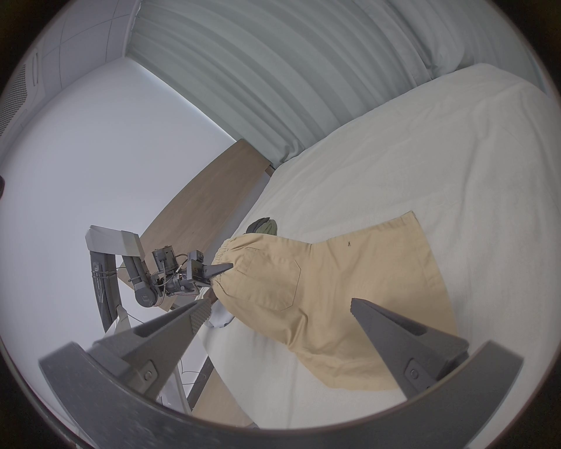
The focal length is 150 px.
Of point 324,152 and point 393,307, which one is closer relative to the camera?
point 393,307

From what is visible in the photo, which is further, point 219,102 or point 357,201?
point 219,102

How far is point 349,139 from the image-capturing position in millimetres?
687

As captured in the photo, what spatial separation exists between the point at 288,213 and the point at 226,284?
41.6 centimetres

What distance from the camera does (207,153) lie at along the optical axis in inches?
45.97

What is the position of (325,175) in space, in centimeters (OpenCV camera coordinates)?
(19.4, -20.8, 60.8)

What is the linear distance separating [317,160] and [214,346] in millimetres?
984

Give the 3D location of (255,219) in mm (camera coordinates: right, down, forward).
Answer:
(-148, -35, 912)

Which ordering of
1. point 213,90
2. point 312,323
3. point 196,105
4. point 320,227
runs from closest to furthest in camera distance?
point 312,323 → point 320,227 → point 213,90 → point 196,105

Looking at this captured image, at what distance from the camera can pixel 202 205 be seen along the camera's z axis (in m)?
1.006

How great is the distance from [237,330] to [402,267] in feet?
1.439

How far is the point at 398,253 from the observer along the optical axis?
0.650ft

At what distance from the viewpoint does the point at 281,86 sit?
0.865 meters

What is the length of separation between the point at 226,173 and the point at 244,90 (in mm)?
717

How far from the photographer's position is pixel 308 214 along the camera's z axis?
514 mm

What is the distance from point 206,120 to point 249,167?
0.662 m

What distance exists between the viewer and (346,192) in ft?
1.424

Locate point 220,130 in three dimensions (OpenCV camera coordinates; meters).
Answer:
(-0.585, -0.931, 1.294)

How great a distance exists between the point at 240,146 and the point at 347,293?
4.822ft

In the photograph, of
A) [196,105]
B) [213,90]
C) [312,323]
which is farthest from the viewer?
[196,105]

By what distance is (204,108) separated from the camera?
1.121 meters

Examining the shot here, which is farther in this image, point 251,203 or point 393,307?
point 251,203

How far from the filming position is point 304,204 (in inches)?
23.05
